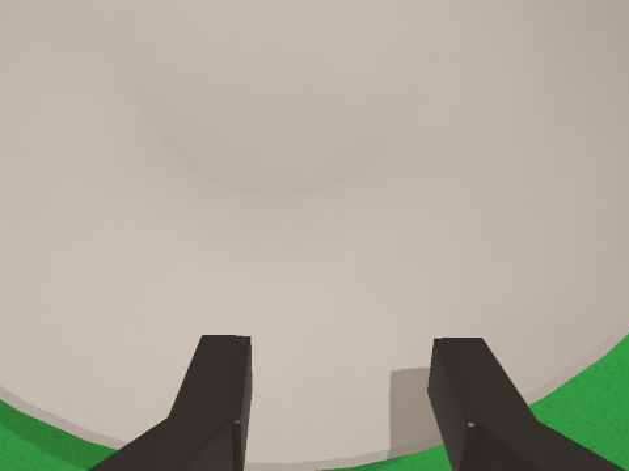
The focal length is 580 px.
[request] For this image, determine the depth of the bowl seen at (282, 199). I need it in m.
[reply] Looks like 0.143 metres.
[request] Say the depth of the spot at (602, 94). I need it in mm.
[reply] Roughly 122 millimetres.
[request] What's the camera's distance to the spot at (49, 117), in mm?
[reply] About 126 millimetres.
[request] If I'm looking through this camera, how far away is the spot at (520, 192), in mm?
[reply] Roughly 134 millimetres.
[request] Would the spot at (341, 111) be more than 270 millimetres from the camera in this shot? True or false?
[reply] False.
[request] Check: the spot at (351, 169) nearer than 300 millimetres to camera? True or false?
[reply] True.
